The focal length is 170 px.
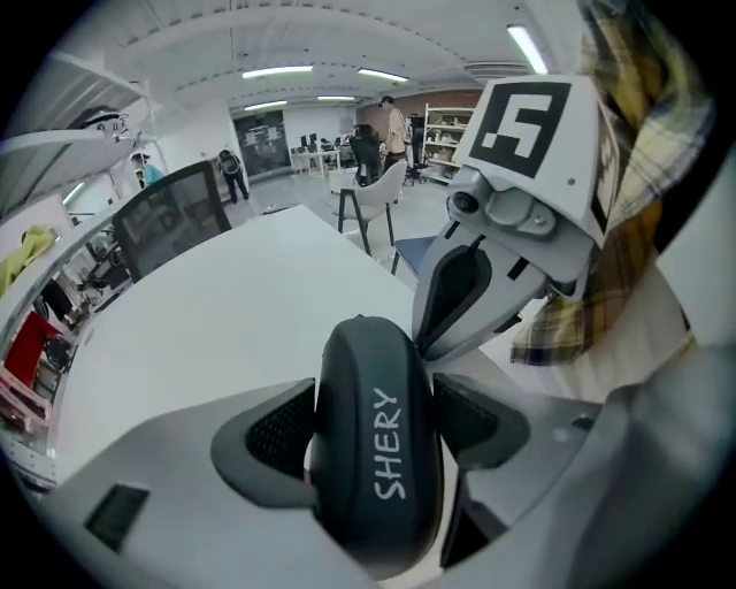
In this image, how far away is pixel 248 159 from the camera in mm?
3730

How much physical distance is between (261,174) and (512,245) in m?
6.47

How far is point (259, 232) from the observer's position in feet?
1.10

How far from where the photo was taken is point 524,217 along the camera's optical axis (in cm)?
6.9

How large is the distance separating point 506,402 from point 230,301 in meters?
0.29

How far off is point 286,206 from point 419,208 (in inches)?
90.88

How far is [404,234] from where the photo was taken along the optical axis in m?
2.19

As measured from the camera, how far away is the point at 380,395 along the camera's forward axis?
0.299ft

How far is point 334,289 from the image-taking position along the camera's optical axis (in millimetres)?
215

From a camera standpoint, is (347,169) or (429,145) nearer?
(347,169)

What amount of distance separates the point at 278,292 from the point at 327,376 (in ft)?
0.49

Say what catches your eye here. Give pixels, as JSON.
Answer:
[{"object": "black glasses case", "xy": [378, 476]}]

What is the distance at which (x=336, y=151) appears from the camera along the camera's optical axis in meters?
3.57

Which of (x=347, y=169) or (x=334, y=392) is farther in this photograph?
(x=347, y=169)

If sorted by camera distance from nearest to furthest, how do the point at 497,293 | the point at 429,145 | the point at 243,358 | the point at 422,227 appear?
the point at 497,293, the point at 243,358, the point at 422,227, the point at 429,145

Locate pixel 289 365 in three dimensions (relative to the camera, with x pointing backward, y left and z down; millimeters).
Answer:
(-148, 76, 68)

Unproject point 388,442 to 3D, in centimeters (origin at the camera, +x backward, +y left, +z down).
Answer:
(-7.1, -0.9, 7.5)

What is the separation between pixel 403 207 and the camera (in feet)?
9.17
